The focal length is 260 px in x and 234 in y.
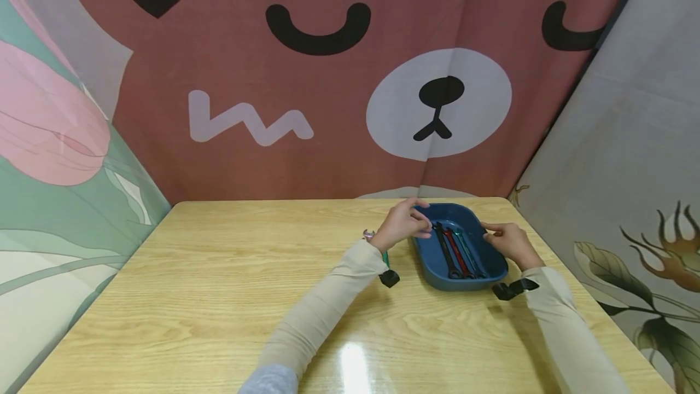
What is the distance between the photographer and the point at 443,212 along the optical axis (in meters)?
0.68

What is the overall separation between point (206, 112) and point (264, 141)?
0.14 m

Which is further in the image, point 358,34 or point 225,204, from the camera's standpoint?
point 225,204

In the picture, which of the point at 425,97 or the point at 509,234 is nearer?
the point at 509,234

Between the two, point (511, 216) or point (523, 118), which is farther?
point (511, 216)

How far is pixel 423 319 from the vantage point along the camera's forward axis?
48.3cm

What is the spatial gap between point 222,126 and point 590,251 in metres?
0.85

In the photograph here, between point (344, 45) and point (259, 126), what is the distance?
26.7 centimetres

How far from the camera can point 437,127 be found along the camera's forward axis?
0.62m

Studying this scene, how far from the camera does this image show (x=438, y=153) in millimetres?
678

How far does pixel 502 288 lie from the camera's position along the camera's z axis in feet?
1.49

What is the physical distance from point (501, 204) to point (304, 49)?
68.1 centimetres

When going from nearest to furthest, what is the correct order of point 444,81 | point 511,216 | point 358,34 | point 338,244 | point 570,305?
point 570,305
point 358,34
point 444,81
point 338,244
point 511,216

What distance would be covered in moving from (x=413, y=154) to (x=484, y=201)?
11.43 inches

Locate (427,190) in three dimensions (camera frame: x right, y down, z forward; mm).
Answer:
(239, -23, 771)

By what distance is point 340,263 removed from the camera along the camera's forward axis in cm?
42.6

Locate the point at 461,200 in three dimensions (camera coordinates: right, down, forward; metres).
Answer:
(0.347, 0.012, 0.785)

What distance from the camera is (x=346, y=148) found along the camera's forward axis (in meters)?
0.65

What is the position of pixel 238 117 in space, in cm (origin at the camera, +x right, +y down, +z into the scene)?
(-25.2, -20.4, 59.6)

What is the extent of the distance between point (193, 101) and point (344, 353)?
640 millimetres

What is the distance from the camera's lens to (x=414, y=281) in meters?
0.55

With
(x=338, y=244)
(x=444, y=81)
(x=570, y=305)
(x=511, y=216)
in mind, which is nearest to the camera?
(x=570, y=305)

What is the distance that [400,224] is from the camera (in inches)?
18.29
